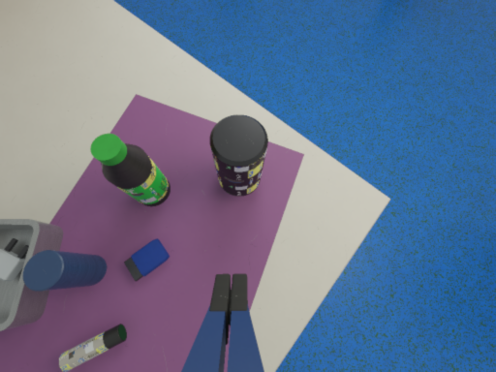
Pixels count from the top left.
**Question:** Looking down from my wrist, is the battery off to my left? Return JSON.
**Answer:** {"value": true}

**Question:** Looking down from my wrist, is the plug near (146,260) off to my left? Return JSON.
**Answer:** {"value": true}

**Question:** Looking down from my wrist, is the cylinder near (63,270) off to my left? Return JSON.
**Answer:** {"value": true}

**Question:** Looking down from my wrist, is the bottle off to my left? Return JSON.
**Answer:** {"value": true}

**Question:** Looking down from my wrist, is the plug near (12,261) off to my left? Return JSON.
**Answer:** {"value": true}

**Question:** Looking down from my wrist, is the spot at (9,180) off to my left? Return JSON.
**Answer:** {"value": true}

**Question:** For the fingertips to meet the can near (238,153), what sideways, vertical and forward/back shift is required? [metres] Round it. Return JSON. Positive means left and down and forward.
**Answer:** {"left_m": 0.00, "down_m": -0.05, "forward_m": 0.16}

